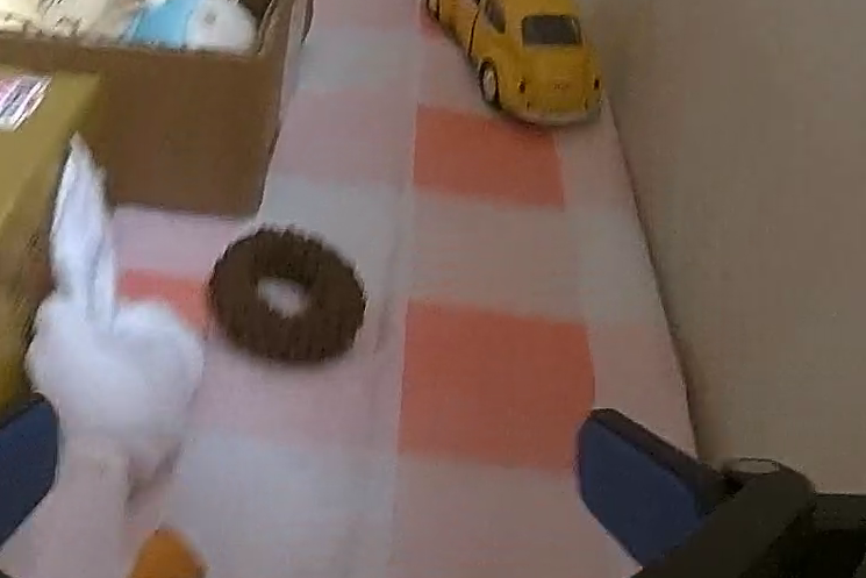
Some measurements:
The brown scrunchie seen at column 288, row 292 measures 4.6 centimetres across.
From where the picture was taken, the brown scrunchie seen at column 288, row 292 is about 24.8 centimetres away.
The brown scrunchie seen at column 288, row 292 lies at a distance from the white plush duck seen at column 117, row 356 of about 6.6 centimetres.
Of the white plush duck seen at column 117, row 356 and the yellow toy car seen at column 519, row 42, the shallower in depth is the white plush duck.
